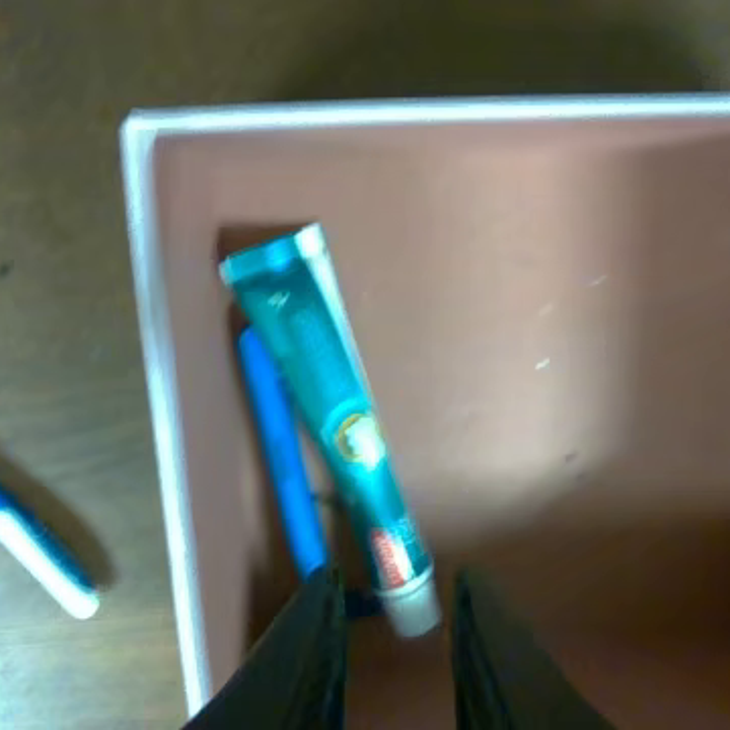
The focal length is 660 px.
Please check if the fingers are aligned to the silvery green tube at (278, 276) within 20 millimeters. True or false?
false
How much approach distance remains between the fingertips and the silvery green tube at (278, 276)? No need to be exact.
0.13 meters
